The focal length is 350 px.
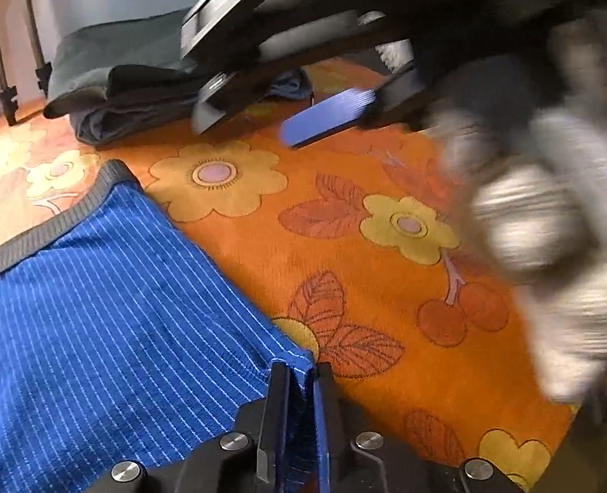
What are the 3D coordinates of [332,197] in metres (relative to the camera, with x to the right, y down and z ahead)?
(0.020, -0.034, 0.239)

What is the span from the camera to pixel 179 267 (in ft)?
0.544

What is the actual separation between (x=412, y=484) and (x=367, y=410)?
0.079 meters

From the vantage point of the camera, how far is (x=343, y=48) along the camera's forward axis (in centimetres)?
10.0

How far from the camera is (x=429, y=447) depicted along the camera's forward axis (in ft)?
0.400

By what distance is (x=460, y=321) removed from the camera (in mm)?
174

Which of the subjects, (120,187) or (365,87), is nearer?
(120,187)

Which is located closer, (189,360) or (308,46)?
(308,46)

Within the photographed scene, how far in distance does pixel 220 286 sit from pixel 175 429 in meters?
0.069

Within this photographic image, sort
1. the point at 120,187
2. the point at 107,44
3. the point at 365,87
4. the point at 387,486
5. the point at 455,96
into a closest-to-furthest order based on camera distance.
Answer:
the point at 387,486, the point at 455,96, the point at 120,187, the point at 107,44, the point at 365,87

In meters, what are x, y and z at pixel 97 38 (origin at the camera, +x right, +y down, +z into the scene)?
(-0.240, -0.255, 0.312)

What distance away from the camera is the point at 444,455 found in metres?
0.119

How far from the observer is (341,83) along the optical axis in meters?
0.450

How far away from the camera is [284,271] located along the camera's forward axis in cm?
18.5

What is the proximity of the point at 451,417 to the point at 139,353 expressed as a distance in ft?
0.457

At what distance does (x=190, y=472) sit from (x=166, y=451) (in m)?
0.061

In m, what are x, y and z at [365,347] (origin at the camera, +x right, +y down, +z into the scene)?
(0.029, 0.046, 0.156)

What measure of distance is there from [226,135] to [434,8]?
24.3 centimetres

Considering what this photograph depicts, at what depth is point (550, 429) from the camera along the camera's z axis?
0.418 feet

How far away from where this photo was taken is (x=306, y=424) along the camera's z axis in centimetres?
11.7

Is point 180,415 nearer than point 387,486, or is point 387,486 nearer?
point 387,486

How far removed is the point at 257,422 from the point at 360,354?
0.079 meters

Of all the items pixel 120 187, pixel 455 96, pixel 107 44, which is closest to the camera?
pixel 455 96
